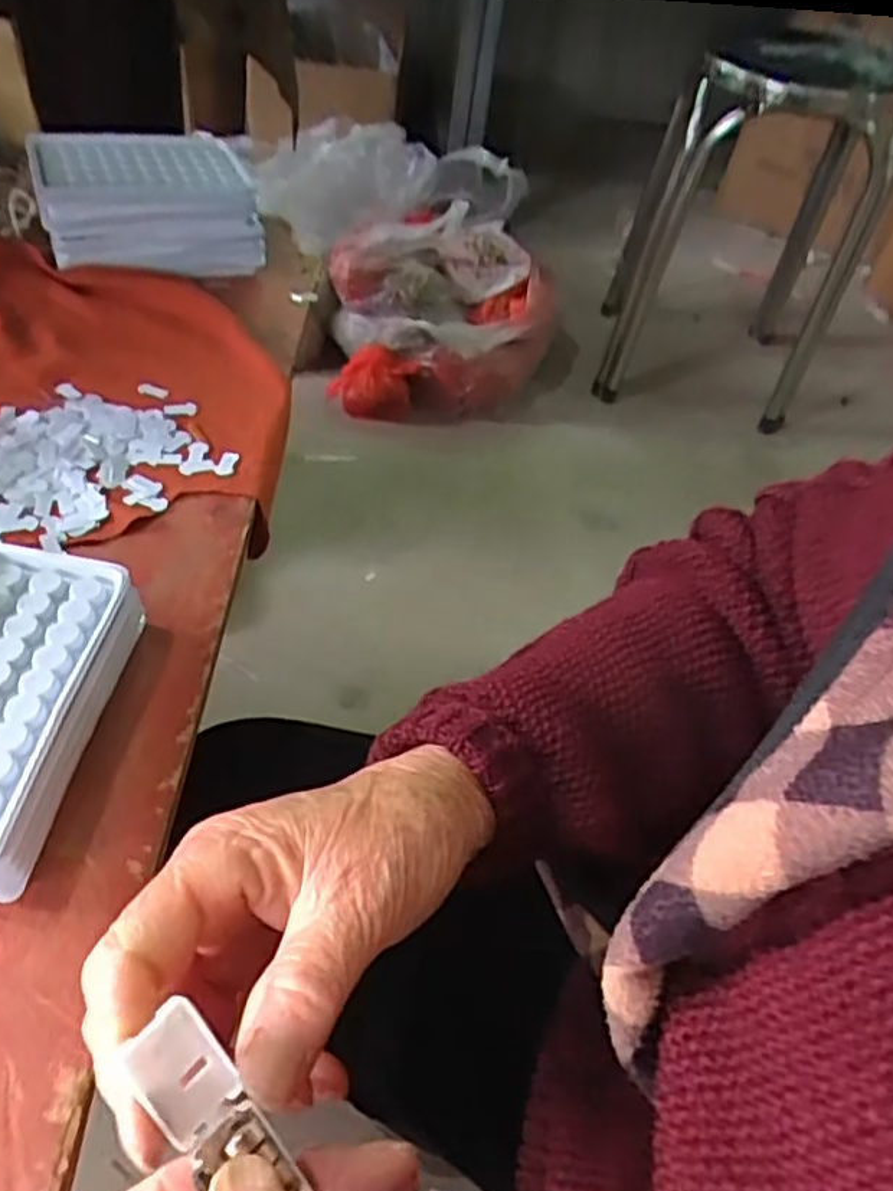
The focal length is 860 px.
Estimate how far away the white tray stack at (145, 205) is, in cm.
55.9
